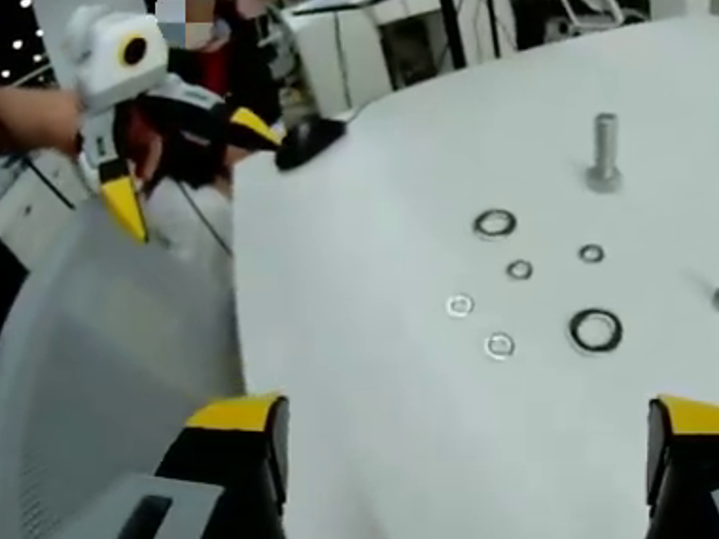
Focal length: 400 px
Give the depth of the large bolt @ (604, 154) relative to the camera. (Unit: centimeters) 27.0
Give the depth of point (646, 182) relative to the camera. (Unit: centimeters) 27.9
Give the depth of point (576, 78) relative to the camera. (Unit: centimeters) 45.9
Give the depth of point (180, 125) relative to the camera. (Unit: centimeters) 30.1
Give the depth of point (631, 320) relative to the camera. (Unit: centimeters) 20.6
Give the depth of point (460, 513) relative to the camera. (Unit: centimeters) 17.2
